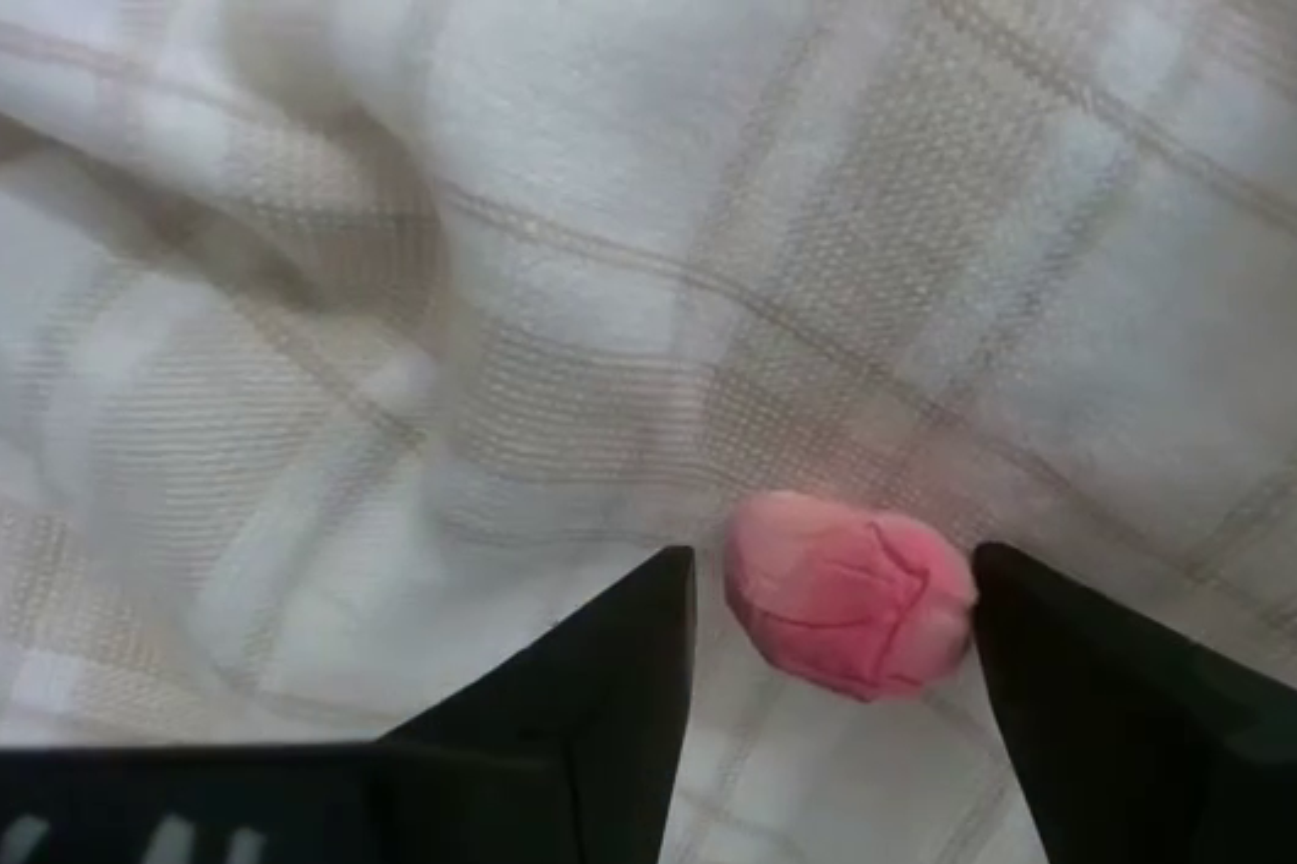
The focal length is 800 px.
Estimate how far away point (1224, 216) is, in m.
0.086
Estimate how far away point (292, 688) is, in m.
0.103
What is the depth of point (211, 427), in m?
0.094
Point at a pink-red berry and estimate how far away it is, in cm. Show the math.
Position in the image: (847, 603)
Opposite edges: (725, 575), (967, 625)
Size in the image = √((967 − 725)² + (625 − 575)²) = 247 px
True size ≈ 3.0 cm
Distance from the camera = focal length × true size ÷ size in the image = 800 × 3.0 ÷ 247 = 9.7 cm
